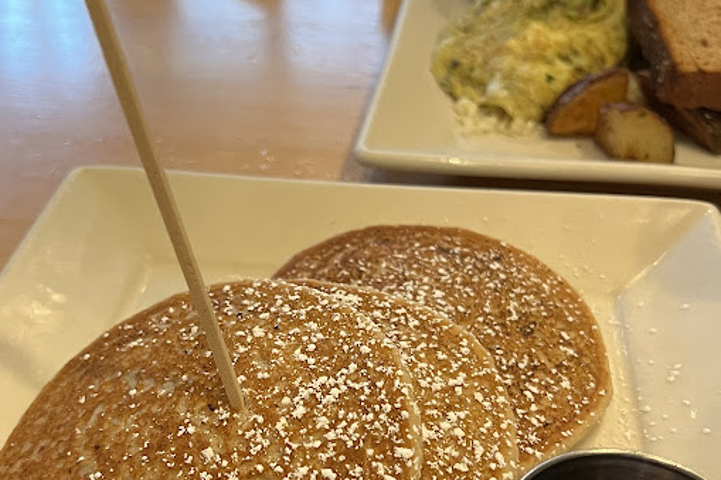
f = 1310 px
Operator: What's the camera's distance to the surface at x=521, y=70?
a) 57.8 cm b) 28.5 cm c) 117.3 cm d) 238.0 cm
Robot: a
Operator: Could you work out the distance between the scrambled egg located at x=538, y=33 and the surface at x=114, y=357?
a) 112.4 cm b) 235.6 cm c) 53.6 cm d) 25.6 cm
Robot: d
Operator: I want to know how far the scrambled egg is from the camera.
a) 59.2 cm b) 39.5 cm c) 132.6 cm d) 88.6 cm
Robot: a
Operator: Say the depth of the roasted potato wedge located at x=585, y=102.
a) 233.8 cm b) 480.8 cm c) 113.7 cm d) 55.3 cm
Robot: d
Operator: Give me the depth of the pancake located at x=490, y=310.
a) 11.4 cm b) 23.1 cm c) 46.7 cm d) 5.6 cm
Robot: c
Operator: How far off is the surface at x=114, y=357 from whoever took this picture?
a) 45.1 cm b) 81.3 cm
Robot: a
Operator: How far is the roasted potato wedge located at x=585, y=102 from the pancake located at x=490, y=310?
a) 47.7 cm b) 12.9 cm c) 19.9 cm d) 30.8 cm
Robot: b
